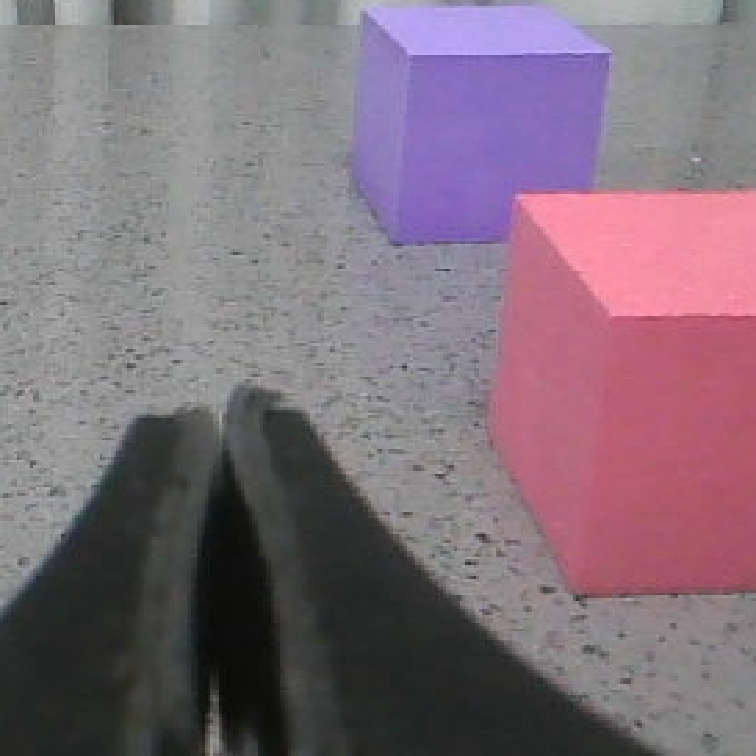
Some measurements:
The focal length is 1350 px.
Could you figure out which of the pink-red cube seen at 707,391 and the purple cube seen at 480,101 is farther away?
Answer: The more distant is the purple cube.
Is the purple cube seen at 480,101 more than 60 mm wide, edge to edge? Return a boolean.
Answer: True
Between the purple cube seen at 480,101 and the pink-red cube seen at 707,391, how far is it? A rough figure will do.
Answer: About 17 cm, straight-line.
